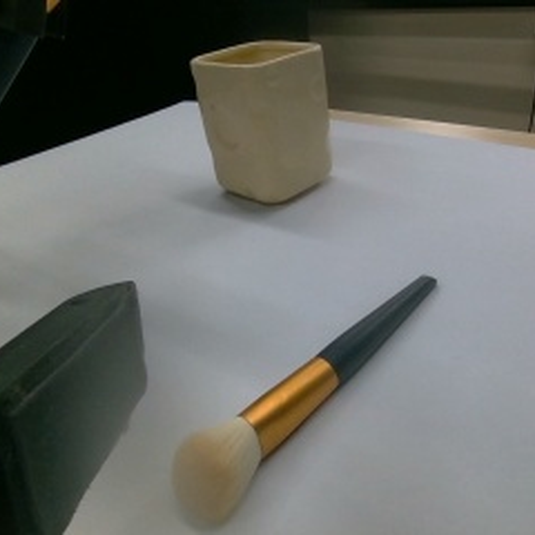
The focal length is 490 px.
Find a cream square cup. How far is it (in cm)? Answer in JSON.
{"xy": [257, 79], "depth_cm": 32.9}
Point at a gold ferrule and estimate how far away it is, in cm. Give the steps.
Position in the image: (275, 415)
Endpoints: (273, 388), (304, 419)
Size in the image = sqrt((304 - 273)^2 + (419 - 388)^2) = 44 px
Actual size ≈ 1.9 cm
Depth = focal length * actual size / size in the image = 490 * 1.9 / 44 = 21.2 cm
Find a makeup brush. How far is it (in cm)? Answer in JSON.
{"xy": [221, 451], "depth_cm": 17.1}
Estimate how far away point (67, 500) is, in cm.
6.7
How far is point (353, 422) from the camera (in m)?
0.206
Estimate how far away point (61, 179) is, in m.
0.480
